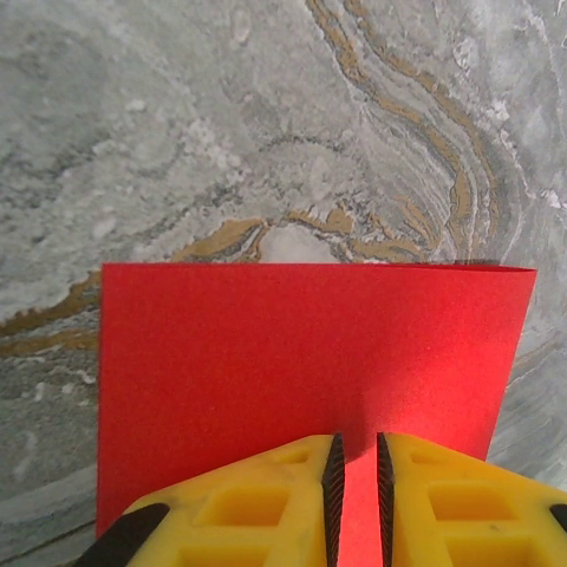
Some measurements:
<question>In the image seen by the wrist camera, must the arm shift upward or downward to aim at the red paper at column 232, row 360?</question>
<answer>Go up to aim at the red paper.</answer>
<question>How far do the fingertips need to slide left or right to match up with the red paper?</question>
<answer>Around 0.020 m to the left.</answer>
